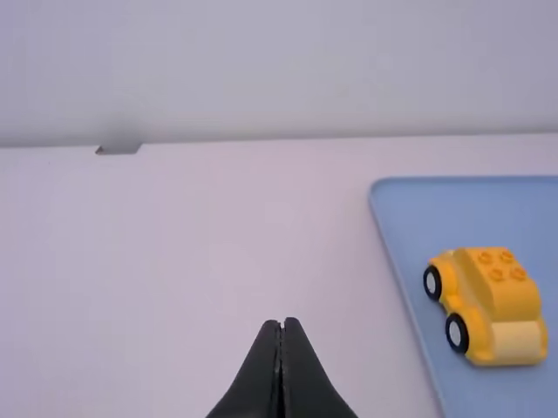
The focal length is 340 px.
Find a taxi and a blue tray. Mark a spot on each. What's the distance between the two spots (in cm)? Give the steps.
Taxi: pixel (501, 292), depth ≈ 23.3 cm
Blue tray: pixel (388, 196), depth ≈ 41.6 cm
Gap in the image plane ≈ 7.7 cm
Depth gap = 41.6 - 23.3 = 18.3 cm
Distance = √(gap in the image plane² + depth gap²) = √(7.7² + 18.3²) = 19.9 cm
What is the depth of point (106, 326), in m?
0.282
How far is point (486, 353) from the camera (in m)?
0.236
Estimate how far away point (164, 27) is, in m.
0.466
